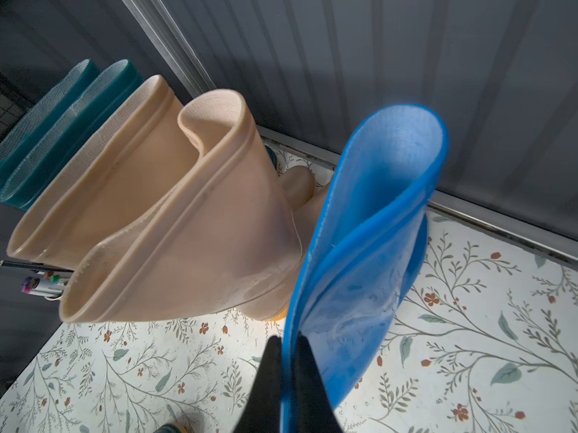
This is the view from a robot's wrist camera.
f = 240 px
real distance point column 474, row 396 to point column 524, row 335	8.2cm.
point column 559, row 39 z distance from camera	17.2cm.
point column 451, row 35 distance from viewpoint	21.0cm.
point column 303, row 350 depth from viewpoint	8.1cm.
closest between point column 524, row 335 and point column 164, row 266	Point column 164, row 266.
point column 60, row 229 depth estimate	18.3cm.
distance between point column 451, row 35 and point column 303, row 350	26.8cm.
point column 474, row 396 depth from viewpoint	25.5cm.
